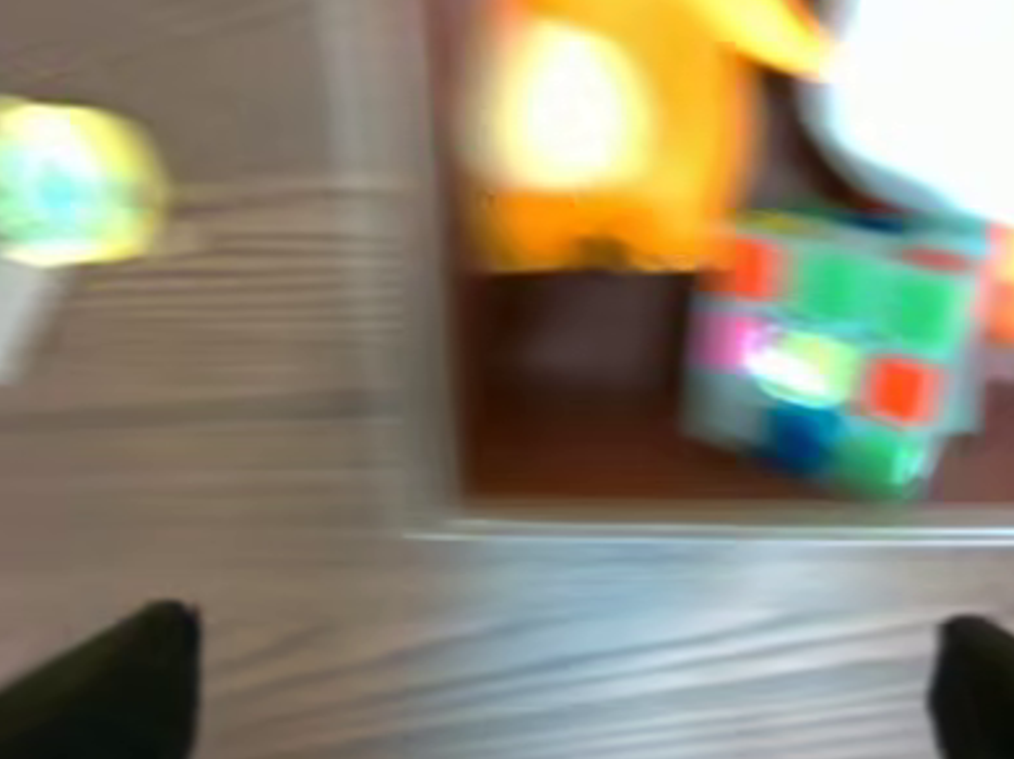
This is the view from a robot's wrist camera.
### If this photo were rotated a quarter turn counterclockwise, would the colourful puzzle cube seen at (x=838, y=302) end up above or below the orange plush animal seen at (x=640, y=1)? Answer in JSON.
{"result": "above"}

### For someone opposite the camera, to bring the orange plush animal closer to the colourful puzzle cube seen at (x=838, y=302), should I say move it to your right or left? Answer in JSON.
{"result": "left"}

